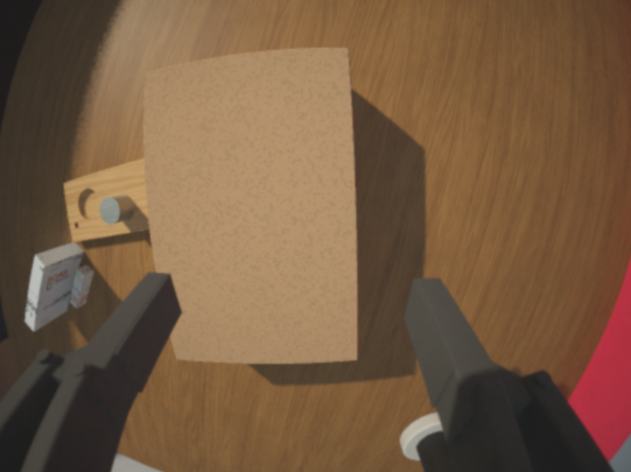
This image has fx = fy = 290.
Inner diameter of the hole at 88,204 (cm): 3.5
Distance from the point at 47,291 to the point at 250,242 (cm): 26.7
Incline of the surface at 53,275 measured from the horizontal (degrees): 90
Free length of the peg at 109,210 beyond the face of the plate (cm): 2.7
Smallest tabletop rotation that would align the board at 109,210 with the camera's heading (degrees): 86
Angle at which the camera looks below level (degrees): 79
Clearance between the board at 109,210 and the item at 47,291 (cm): 0.6
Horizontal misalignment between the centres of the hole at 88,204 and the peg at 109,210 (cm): 5.6
